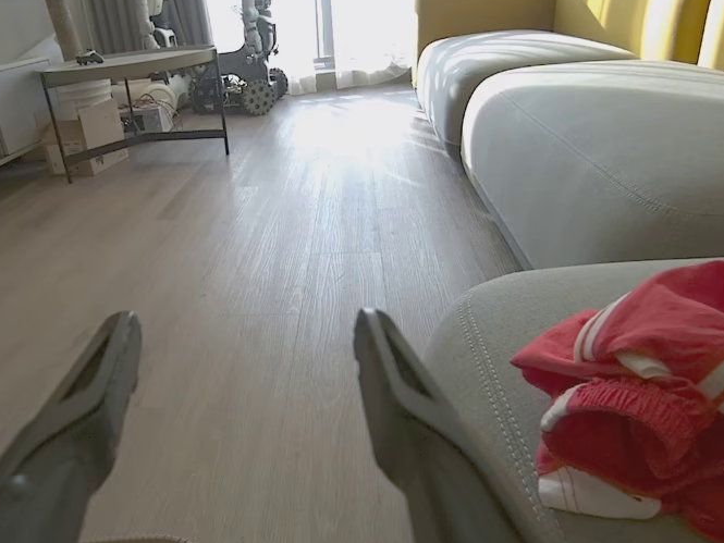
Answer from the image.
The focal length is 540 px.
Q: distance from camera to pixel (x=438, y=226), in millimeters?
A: It's roughly 1515 millimeters from the lens.
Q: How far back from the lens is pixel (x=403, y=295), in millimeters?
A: 1200 millimeters, roughly.
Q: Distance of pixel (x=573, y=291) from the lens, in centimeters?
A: It's about 50.9 centimeters away.
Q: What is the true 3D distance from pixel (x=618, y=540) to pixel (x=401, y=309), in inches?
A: Around 33.5 inches.
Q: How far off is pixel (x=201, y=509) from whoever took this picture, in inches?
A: Roughly 28.0 inches from the viewpoint.
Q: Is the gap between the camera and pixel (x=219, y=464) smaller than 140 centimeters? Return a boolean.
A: True
